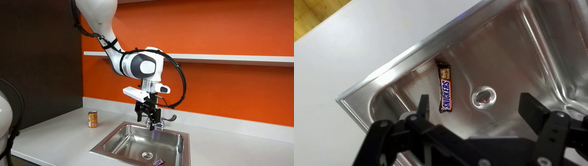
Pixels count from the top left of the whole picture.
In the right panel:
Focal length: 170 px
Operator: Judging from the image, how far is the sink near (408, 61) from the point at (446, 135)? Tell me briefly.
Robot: Estimated: 22.5cm.
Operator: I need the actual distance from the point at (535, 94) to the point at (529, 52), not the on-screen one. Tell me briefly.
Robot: About 11.9cm apart.
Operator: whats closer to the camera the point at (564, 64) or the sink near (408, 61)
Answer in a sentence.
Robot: The closer one is the sink near (408, 61).
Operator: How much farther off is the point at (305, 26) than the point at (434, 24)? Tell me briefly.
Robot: 83.8cm more distance.
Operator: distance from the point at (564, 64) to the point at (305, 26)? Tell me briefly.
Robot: 144.7cm
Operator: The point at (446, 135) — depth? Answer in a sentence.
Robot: It's about 9.0cm away.
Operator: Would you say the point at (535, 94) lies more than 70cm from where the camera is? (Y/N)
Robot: N
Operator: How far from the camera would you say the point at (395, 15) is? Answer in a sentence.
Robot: It's roughly 28.2cm from the lens.
